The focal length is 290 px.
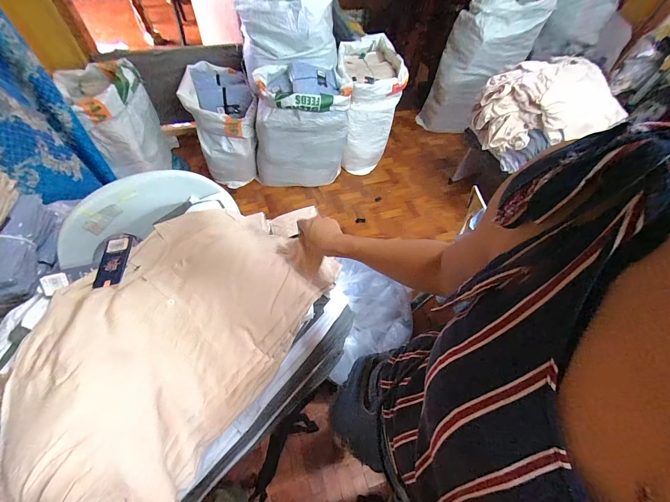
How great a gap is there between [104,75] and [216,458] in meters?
1.714

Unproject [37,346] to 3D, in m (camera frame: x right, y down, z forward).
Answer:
(-0.452, 0.144, 0.445)

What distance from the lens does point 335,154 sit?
4.985ft

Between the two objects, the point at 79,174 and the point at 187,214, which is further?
the point at 79,174

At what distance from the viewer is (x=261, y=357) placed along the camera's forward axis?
1.767 feet

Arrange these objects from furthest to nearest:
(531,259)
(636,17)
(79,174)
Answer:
(636,17)
(79,174)
(531,259)

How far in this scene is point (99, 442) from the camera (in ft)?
1.212

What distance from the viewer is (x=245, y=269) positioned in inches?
22.21

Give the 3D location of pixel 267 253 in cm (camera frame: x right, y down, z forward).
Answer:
(-13.6, 0.5, 59.0)

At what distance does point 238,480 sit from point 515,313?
1.148 metres

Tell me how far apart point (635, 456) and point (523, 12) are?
6.853 ft

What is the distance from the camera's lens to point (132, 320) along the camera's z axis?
497mm

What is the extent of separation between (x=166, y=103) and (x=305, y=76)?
86.3 centimetres

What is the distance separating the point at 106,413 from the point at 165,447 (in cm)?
9.4

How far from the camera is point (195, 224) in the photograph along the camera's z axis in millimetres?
603

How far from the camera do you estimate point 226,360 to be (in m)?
0.529

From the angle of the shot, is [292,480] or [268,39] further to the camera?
[268,39]

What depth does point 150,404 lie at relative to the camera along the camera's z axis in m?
0.439

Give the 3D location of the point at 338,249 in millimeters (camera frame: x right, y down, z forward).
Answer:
(5, -3, 486)

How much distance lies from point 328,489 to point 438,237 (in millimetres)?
1209

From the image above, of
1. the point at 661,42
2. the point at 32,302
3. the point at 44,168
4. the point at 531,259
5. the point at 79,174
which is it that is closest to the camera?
the point at 531,259

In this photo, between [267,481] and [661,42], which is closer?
[267,481]

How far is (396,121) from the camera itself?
6.611 feet
